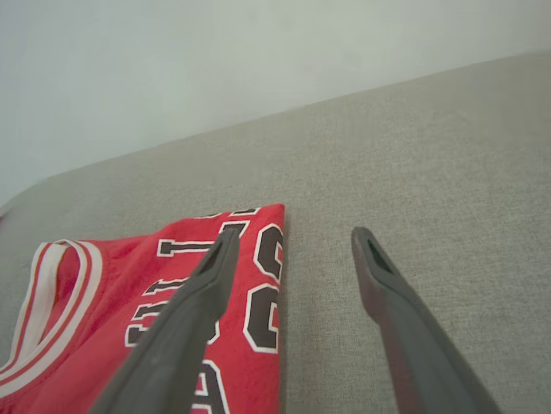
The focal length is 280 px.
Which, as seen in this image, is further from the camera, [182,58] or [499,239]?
[182,58]

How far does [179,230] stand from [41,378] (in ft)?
0.452

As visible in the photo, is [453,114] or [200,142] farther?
[200,142]

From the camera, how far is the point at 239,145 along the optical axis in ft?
1.246

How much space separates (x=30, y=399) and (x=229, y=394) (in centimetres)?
15.1

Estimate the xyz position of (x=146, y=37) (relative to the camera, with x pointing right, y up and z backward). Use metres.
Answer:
(-0.240, 0.317, -0.564)

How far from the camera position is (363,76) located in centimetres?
55.1

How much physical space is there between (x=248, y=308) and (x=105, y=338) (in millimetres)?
98

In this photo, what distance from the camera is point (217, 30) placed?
0.539m

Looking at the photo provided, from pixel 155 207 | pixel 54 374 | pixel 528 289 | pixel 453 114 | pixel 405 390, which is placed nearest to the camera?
pixel 405 390

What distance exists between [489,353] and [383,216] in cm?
11.3

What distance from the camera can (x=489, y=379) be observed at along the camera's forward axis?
0.124 meters

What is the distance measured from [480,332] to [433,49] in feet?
1.780

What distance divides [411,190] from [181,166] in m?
0.295

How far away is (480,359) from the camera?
0.430 feet

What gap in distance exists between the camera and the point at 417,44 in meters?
0.502

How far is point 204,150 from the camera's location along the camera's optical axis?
16.11 inches

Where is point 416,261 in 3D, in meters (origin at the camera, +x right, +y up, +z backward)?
(0.096, -0.037, -0.179)

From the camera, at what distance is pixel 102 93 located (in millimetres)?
648

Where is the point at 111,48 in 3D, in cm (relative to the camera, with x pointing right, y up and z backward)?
(-31.7, 30.7, -58.4)

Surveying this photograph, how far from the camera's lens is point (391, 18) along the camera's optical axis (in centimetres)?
48.4

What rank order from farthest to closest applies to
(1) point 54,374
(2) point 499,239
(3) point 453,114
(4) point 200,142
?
(4) point 200,142 → (3) point 453,114 → (1) point 54,374 → (2) point 499,239

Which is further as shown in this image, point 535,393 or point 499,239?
point 499,239
